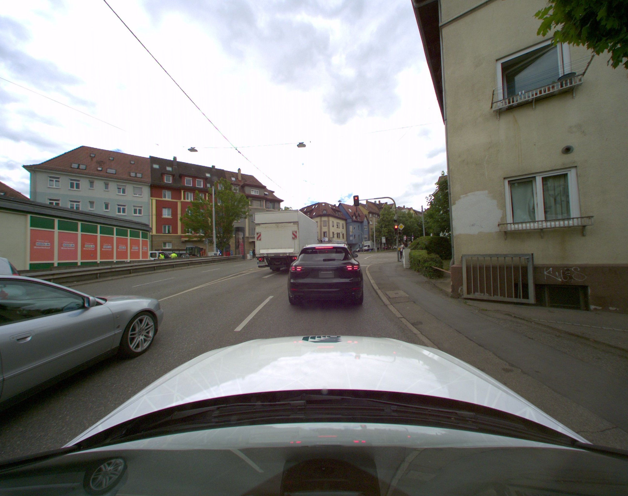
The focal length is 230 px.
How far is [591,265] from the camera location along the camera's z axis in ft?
16.0

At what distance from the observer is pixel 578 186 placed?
5.06 meters

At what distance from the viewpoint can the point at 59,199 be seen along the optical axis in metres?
36.0

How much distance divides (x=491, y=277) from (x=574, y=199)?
2.30 metres

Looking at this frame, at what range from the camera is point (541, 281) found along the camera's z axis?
208 inches

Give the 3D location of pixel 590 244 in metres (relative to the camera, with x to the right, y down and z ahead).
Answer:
(5.71, -0.05, 4.93)

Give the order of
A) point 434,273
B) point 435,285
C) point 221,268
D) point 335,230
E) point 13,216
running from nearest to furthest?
1. point 435,285
2. point 434,273
3. point 13,216
4. point 221,268
5. point 335,230

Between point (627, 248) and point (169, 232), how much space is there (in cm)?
5955

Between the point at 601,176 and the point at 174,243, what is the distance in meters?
52.0

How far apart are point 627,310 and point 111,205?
5439 centimetres

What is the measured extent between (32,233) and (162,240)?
3619 cm

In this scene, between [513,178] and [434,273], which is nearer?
[513,178]

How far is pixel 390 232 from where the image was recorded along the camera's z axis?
2491 inches

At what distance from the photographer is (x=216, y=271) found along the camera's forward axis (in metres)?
15.8

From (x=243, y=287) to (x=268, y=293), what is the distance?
178 cm

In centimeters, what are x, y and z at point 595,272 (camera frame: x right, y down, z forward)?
(570, 52, 484)

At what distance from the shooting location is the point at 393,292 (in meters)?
7.12

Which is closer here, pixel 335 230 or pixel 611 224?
pixel 611 224

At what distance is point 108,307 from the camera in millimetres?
3038

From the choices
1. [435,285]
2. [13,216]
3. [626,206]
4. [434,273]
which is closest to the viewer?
[626,206]

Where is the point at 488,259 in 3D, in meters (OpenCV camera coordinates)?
(4.28, 0.32, 5.91)

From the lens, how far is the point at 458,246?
630 centimetres

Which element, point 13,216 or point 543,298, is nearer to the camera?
point 543,298
